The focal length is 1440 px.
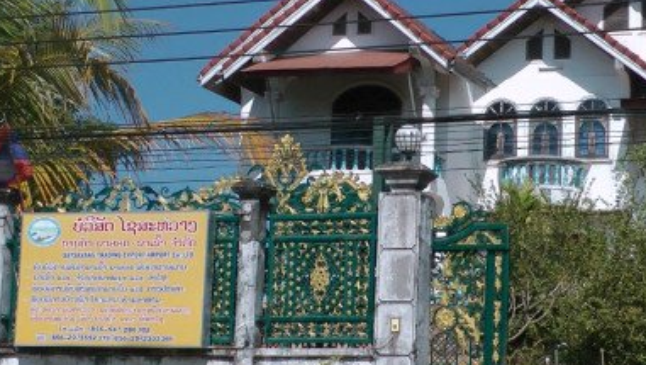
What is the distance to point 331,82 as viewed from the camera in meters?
30.1

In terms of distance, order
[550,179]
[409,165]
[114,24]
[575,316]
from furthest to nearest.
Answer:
[550,179] → [575,316] → [114,24] → [409,165]

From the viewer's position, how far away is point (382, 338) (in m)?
12.0

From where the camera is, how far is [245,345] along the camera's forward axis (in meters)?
12.4

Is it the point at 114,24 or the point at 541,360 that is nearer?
the point at 114,24

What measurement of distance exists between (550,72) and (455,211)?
17.1 m

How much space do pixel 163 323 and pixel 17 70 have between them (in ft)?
19.3

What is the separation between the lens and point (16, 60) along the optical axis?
699 inches

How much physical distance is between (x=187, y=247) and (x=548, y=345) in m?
10.4

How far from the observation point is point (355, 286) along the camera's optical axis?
40.6 feet

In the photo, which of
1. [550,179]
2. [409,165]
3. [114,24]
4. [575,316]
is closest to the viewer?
[409,165]

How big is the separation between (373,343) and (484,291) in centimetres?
104

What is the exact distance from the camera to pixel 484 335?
39.8ft

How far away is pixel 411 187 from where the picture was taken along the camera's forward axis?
12.2 m

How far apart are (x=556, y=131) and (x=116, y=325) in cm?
1721

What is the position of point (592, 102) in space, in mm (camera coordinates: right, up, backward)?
(5346, 1581, -28377)

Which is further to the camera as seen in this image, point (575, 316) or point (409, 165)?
point (575, 316)

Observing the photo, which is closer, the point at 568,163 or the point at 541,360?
the point at 541,360

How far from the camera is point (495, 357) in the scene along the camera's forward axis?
12077mm

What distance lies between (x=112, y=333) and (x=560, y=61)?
17898 mm

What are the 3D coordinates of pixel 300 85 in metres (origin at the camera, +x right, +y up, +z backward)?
(-0.46, 2.03, -30.32)

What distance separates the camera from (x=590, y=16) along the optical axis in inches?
1157

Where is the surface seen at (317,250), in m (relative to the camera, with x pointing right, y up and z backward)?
(-0.04, -0.59, -12.54)
